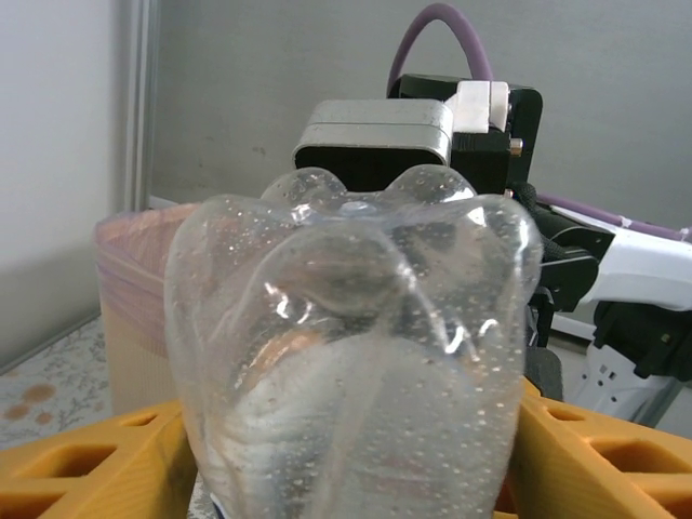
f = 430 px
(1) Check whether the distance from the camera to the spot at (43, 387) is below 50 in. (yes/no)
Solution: Yes
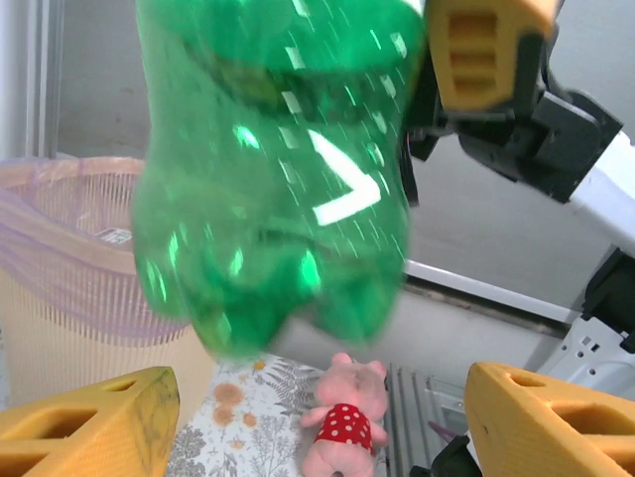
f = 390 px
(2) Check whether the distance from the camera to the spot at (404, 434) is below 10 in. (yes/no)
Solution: No
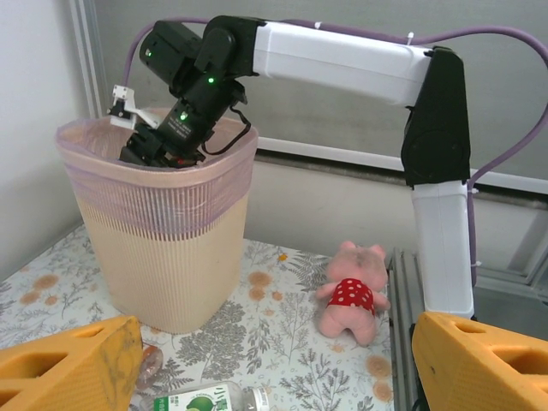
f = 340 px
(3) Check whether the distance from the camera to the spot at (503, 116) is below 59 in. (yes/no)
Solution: Yes
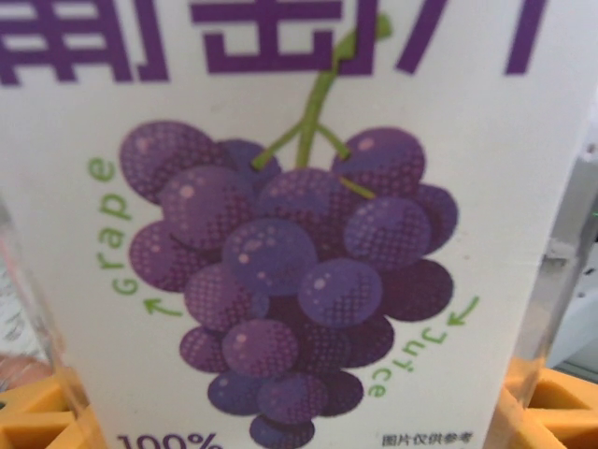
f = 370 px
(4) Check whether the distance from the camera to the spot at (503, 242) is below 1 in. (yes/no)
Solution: No
